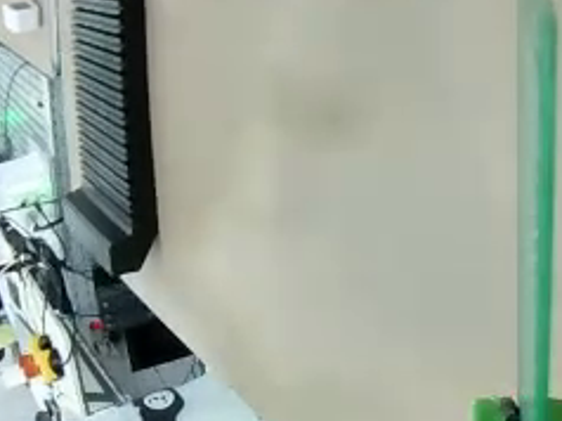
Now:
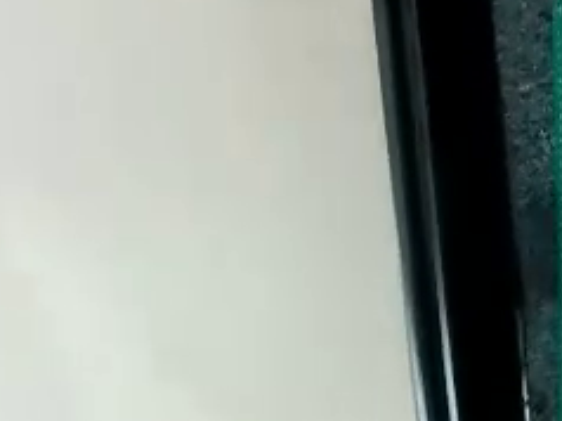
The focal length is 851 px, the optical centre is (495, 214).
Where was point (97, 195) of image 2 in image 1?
[465, 80]
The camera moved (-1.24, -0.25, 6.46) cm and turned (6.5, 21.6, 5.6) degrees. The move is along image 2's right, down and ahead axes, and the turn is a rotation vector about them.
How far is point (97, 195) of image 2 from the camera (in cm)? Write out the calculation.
In image 1: (465, 80)
Lens distortion: too large to triangulate
Estimated depth ≈ 27.8 cm
